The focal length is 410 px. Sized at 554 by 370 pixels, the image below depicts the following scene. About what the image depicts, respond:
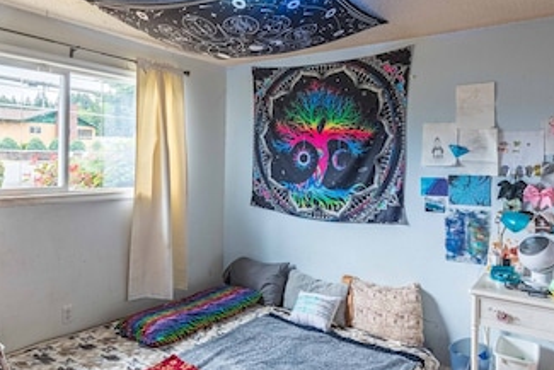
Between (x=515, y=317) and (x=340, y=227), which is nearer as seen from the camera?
(x=515, y=317)

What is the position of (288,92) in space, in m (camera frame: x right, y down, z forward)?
(0.09, -0.75, 3.27)

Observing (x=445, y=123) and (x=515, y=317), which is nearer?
(x=515, y=317)

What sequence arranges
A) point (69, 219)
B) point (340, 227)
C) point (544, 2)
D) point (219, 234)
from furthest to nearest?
1. point (219, 234)
2. point (340, 227)
3. point (69, 219)
4. point (544, 2)

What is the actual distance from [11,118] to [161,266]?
1.39 meters

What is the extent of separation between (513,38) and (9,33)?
2969mm

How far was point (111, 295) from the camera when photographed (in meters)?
2.92

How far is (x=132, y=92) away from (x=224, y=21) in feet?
4.06

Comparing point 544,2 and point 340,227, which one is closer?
point 544,2

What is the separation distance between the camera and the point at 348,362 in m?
2.46

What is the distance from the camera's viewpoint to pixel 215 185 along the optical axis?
12.1 ft

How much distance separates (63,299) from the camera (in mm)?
2649

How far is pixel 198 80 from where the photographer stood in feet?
11.2

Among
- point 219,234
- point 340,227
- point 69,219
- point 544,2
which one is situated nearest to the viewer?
point 544,2

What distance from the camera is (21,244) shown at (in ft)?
7.92

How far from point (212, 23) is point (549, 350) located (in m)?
2.60

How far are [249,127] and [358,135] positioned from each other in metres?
1.02

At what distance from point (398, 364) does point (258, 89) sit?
227cm

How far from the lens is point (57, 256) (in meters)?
2.58

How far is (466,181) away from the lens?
261 cm

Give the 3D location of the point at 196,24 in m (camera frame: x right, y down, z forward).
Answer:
(-0.44, -0.87, 2.14)

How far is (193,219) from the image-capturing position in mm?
3492

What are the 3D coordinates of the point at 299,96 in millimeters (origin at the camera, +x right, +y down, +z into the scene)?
(166, -712, 3220)
